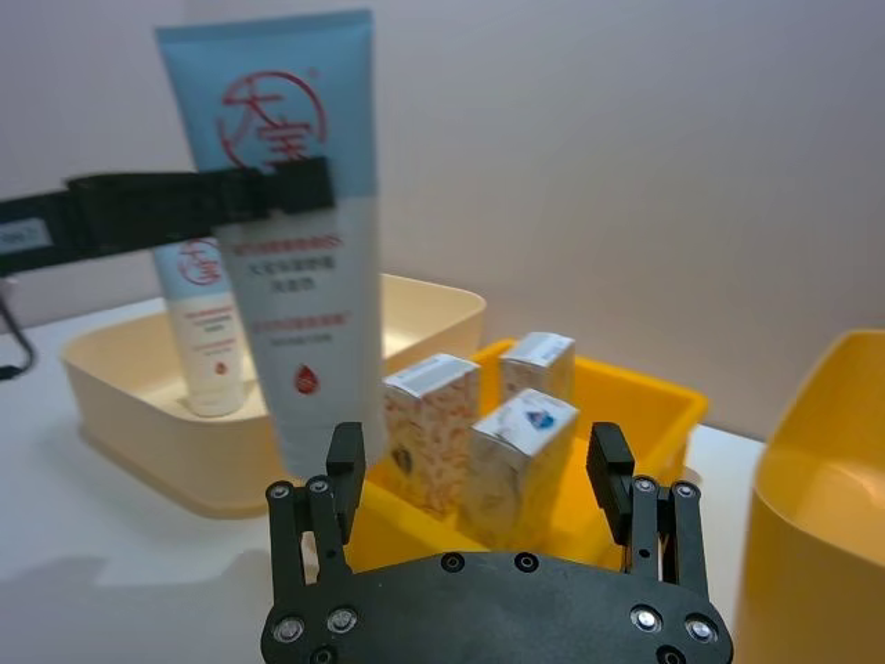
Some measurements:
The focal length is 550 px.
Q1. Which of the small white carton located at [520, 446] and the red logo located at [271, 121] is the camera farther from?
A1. The small white carton

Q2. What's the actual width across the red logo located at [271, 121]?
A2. 37 millimetres

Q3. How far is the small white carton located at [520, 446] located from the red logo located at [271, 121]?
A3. 183 millimetres

